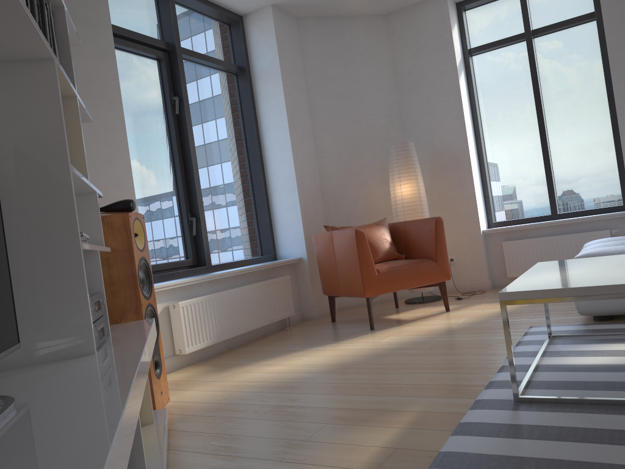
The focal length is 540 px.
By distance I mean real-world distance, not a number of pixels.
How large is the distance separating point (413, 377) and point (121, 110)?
2368 mm

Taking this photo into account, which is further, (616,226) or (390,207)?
(390,207)

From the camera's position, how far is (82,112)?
90.7 inches

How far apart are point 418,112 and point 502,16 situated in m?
1.31

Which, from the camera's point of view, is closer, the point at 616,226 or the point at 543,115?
the point at 616,226

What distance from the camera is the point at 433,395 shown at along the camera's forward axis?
7.83ft

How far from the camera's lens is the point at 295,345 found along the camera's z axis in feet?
13.0

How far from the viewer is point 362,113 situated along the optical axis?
563 centimetres

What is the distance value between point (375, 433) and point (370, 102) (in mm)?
4204

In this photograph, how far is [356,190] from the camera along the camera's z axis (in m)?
5.57

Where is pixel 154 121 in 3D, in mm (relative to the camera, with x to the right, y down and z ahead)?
(-1248, -892, 4264)

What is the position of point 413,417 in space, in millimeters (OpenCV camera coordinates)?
(401, 726, 2150)

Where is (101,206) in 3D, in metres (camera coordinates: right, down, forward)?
(-1.24, -0.17, 3.18)

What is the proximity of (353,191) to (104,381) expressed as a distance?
14.7 feet

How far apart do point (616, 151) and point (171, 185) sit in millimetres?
4046

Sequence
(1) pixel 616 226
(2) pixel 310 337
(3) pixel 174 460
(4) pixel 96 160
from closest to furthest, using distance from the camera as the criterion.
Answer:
1. (3) pixel 174 460
2. (4) pixel 96 160
3. (2) pixel 310 337
4. (1) pixel 616 226

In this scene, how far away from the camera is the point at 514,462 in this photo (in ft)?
5.30

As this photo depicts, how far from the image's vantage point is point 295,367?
3.28 m

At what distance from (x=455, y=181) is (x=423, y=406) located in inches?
142

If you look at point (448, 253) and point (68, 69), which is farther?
point (448, 253)

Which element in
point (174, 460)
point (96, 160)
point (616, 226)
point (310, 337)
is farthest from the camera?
point (616, 226)

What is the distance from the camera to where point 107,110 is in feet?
10.8

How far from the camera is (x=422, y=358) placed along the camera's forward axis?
306 cm
